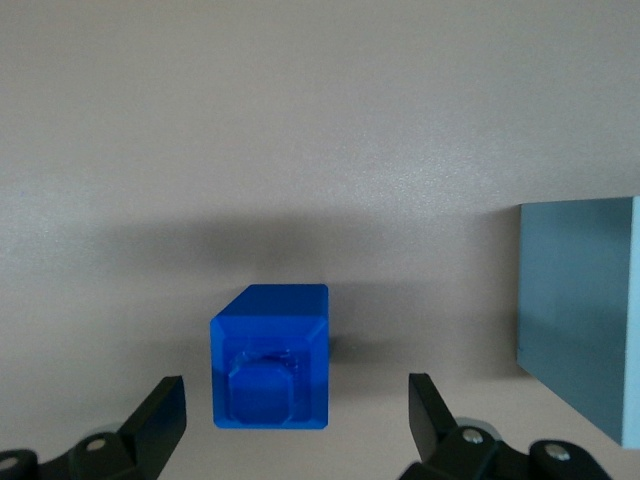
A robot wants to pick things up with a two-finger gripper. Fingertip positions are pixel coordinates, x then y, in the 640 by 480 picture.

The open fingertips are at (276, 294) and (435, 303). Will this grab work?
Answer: No

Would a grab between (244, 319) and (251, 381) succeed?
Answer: No

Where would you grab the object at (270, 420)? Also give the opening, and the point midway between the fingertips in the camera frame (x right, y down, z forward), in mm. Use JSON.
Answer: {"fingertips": [[199, 351], [353, 353]], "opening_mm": 68, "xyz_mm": [-21, 49, 169]}

